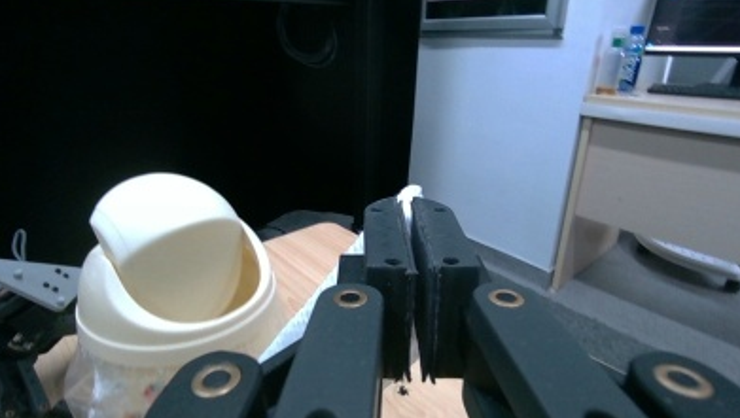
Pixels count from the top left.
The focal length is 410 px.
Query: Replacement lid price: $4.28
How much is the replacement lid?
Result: The replacement lid costs $4.28.
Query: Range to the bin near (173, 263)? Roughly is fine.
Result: 0.3 meters.
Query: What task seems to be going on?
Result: The robot seems to be putting a small white item in the trash.
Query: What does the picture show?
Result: A black robot gripper holds something white above a wooden surface, with a cream swing-lid bin to the left and a desk with bottles in the background.
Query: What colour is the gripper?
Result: The gripper is black.
